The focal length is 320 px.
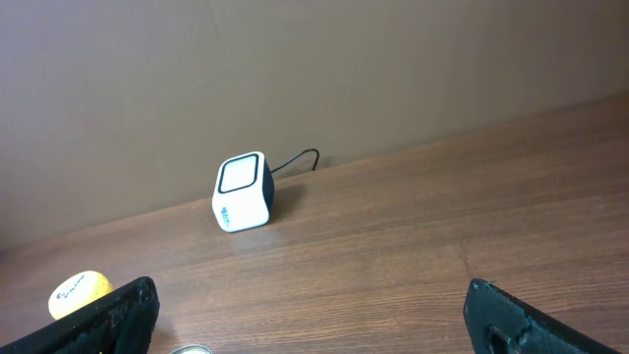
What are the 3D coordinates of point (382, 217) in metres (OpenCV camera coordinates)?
(0.097, 0.057, 0.436)

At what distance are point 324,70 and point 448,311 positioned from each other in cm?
43.7

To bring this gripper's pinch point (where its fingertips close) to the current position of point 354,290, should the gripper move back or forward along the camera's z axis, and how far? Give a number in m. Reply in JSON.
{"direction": "forward", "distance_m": 0.242}

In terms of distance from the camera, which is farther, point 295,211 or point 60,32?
point 60,32

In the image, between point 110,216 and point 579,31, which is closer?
point 579,31

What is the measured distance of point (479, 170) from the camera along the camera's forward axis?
1.517 feet

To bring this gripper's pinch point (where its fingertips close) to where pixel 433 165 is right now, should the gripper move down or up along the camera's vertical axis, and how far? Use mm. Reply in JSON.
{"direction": "up", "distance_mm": 51}

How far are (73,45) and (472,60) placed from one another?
2.379 feet

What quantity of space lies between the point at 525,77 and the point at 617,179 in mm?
255

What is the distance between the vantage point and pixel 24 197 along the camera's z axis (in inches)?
30.08

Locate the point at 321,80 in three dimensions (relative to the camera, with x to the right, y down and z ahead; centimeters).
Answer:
(1.9, -17.5, 58.1)

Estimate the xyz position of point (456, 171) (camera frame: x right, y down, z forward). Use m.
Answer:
(0.218, -0.006, 0.479)

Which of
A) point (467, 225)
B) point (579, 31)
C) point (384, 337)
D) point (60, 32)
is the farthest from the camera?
point (60, 32)

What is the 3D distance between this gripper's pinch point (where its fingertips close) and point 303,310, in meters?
0.262

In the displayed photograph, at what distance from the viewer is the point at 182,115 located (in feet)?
2.090

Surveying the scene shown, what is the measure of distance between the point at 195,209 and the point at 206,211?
0.046 meters

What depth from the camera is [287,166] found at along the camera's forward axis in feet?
2.192

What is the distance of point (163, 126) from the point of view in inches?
25.67

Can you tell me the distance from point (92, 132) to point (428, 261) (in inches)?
27.56

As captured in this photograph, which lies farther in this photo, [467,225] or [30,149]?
[30,149]

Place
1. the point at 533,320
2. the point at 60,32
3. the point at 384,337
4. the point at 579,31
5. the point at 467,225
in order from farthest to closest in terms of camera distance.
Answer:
the point at 60,32 > the point at 579,31 > the point at 467,225 > the point at 384,337 > the point at 533,320

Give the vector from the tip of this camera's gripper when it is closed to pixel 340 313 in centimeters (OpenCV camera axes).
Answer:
(2.9, 10.2, 22.2)

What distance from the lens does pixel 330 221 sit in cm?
46.6

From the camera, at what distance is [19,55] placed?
23.95 inches

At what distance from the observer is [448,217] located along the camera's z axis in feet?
1.289

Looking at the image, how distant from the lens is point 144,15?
1.827ft

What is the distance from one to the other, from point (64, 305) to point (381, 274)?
1.079 feet
